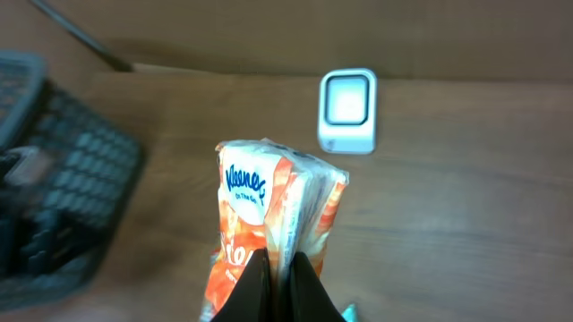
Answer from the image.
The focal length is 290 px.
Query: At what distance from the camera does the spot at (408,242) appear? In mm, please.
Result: Estimated at 437 millimeters.
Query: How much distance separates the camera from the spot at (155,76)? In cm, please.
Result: The spot at (155,76) sits about 77.5 centimeters away.
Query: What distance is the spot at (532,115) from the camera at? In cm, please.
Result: The spot at (532,115) sits about 44.2 centimeters away.
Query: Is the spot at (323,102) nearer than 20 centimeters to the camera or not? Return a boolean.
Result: False
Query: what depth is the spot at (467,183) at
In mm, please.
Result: Close to 439 millimeters.
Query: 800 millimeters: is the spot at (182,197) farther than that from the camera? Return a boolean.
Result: False
